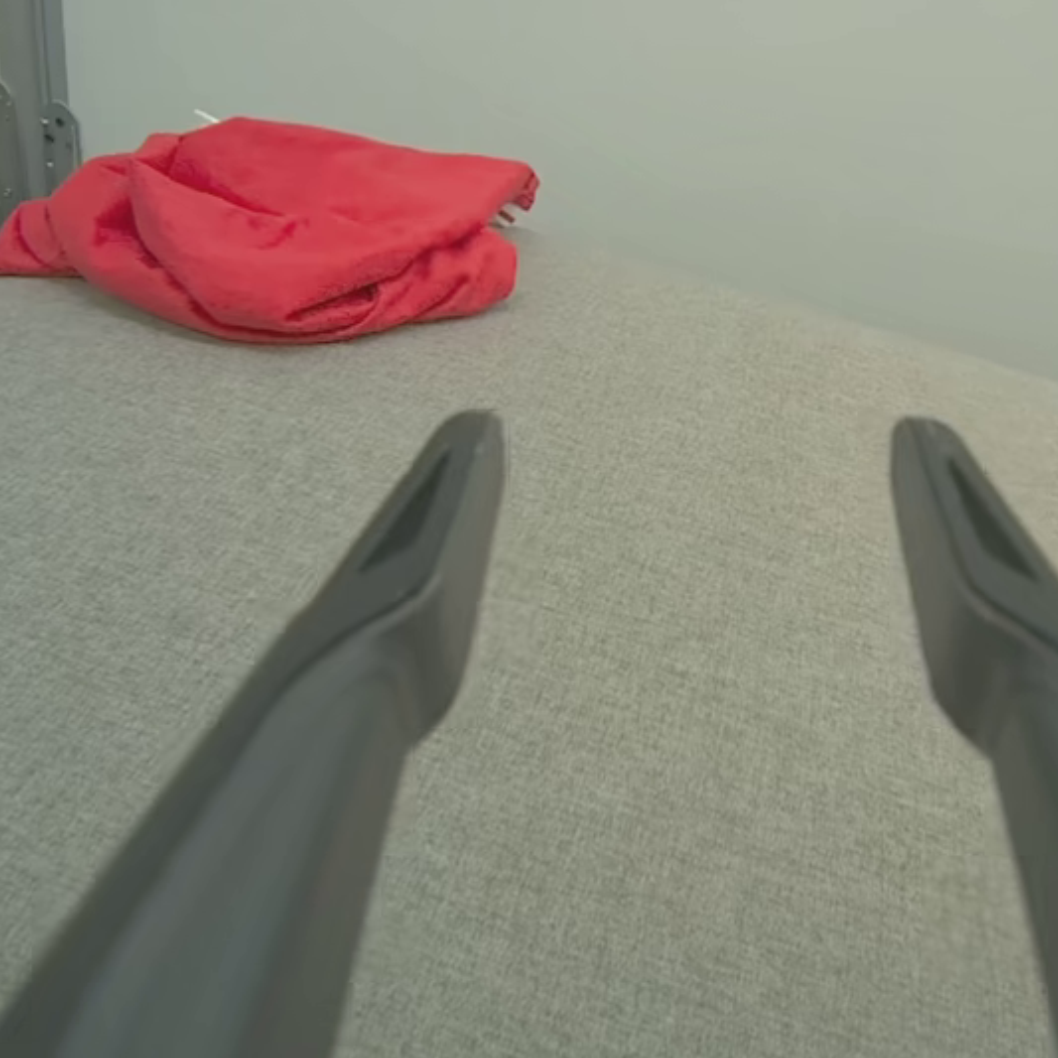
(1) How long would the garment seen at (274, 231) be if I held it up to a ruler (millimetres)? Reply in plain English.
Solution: At its longest, the garment seen at (274, 231) measures roughly 187 millimetres.
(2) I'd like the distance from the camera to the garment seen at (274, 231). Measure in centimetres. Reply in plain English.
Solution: The range from the camera to the garment seen at (274, 231) is 37.8 centimetres.
